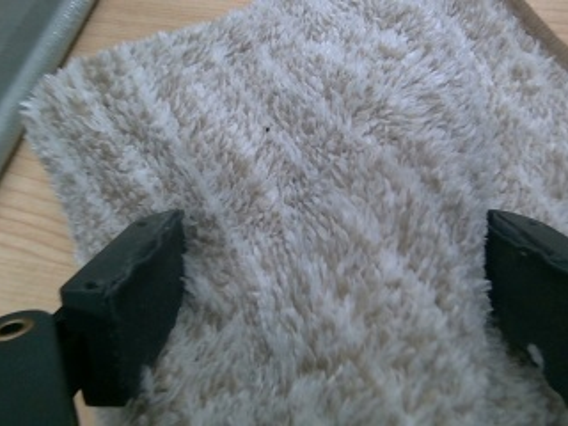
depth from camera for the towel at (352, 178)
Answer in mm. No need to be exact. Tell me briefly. In this image, the depth of the towel at (352, 178) is roughly 102 mm.
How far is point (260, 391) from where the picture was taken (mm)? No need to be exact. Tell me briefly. The camera sees point (260, 391) at a depth of 81 mm.
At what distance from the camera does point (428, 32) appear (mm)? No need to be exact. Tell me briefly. Looking through the camera, point (428, 32) is about 130 mm away.
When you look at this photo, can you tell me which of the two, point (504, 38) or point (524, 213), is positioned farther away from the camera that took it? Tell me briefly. Seen from the camera, of point (504, 38) and point (524, 213) the further one is point (504, 38).
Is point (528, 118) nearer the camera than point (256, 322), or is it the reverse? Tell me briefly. In the comparison between point (528, 118) and point (256, 322), the closer to the camera is point (256, 322).
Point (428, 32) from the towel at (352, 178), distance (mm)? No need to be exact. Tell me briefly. The Euclidean distance from point (428, 32) to the towel at (352, 178) measures 67 mm.
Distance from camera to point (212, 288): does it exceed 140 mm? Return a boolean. false
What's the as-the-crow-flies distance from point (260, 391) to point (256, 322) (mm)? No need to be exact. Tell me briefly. The straight-line distance between point (260, 391) and point (256, 322) is 14 mm.
